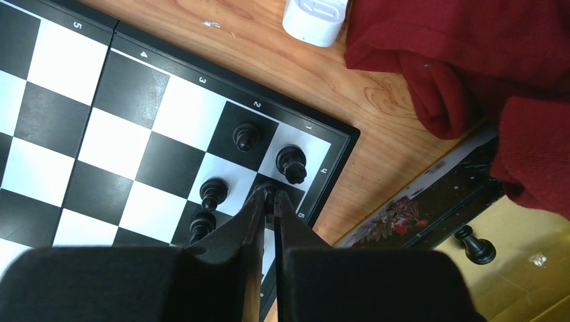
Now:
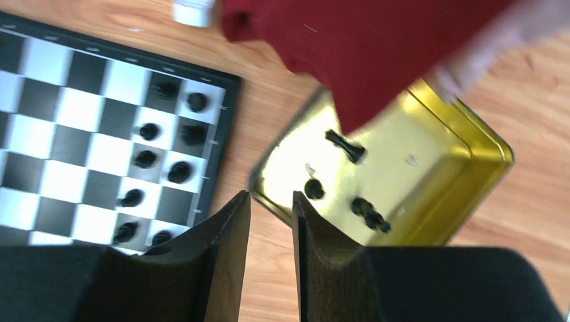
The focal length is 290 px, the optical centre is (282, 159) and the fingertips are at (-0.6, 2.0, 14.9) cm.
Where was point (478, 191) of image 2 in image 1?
out of view
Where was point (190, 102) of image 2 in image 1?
[280, 160]
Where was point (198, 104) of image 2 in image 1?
[291, 164]
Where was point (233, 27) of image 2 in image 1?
[367, 55]
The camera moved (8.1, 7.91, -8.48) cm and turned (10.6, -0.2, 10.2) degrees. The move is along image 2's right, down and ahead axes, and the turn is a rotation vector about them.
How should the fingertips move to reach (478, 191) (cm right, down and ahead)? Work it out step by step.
Same point in image 1: out of view, so can't triangulate
Depth ~ 25.6 cm
Right of the camera ~ 17.6 cm
Down from the camera ~ 2.9 cm
From the fingertips = (right, down, depth) - fingertips = (17.6, 2.9, 25.6) - (-0.6, 2.0, 14.9) = (18.2, 0.9, 10.7) cm
If I closed now, would that point be between the fingertips? no
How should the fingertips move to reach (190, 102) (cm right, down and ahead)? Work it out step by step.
Same point in image 1: (280, 160)
Lens distortion: small
With the camera's turn undone = (280, 160) rotated by (-10.6, 0.2, -10.2) degrees = (286, 214)
Shift in y = 214 - 102 = 112 px
Pixels from centre = 214 - 159 = 55 px
Depth = (focal length * move down - pixels from centre * move ahead) / shift = (290 * 7.91 - 55 * (-8.48)) / 112 = (2293.9 - (-466.4)) / 112 = 2760.3 / 112 = 24.6 cm
Right of the camera = (x - centre x) * depth / focal length = (190 - 282) * 24.6 / 290 = -7.8 cm
Down from the camera = (y - centre y) * depth / focal length = (102 - 159) * 24.6 / 290 = -4.8 cm
From the fingertips = (right, down, depth) - fingertips = (-7.8, -4.8, 24.6) - (-0.6, 2.0, 14.9) = (-7.2, -6.8, 9.7) cm
If I closed now, would that point be between the fingertips? no
